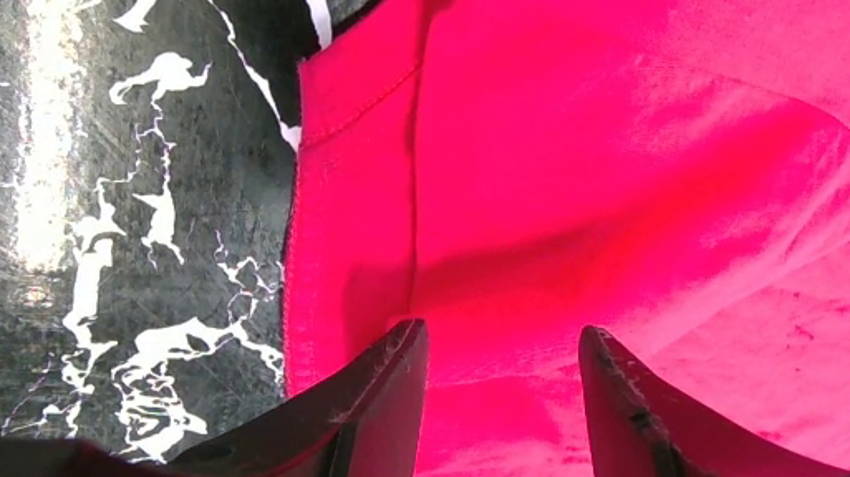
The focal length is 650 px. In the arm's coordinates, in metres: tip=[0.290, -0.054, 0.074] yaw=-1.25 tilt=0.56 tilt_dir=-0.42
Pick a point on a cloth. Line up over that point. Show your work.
Cloth: pixel (701, 106)
Where the gripper would land: (429, 235)
Gap right in the picture ≈ 0.093 m
Gap up in the picture ≈ 0.033 m
Picture right, in the arm's axes = (cos(yaw), sin(yaw)) = (cos(-1.25), sin(-1.25)) = (0.315, -0.949)
Picture up, in the arm's axes = (-sin(yaw), cos(yaw)) = (0.949, 0.315)
Move = gap right × picture right + gap up × picture up = 0.093 × (0.315, -0.949) + 0.033 × (0.949, 0.315) = (0.061, -0.078) m
Goal = tip + move = (0.290, -0.054) + (0.061, -0.078) = (0.351, -0.132) m
Distance to move = √(0.061² + (-0.078)²) = 0.099 m
Lined up before the move (within 0.02 m)? 0.099 ≥ 0.02, so no
